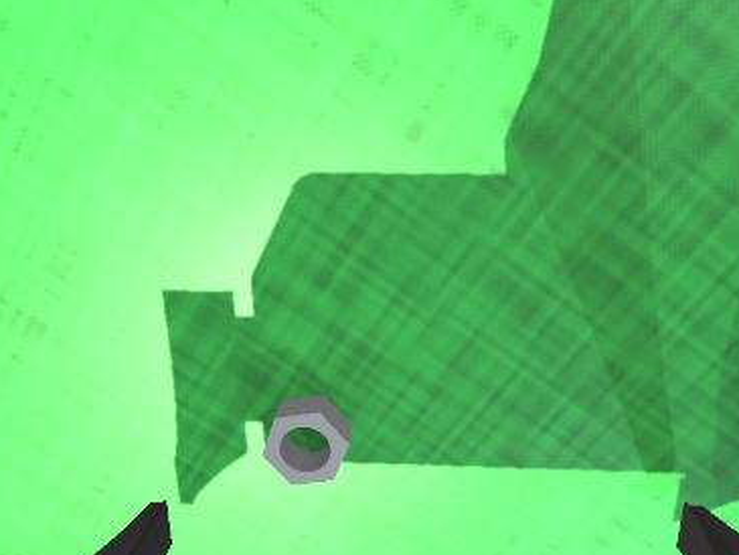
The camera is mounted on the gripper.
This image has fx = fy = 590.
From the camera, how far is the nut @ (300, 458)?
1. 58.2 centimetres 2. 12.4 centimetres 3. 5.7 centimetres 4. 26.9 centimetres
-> 2
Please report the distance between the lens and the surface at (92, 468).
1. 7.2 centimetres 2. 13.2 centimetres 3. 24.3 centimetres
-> 2
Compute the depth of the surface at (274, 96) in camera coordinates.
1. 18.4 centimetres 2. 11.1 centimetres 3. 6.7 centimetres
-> 2
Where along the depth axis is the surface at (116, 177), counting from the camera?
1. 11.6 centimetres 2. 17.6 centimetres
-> 1
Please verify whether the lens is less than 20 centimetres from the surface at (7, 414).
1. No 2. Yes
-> 2
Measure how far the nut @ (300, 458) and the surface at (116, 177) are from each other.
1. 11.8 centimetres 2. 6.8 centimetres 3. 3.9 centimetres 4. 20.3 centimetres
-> 2
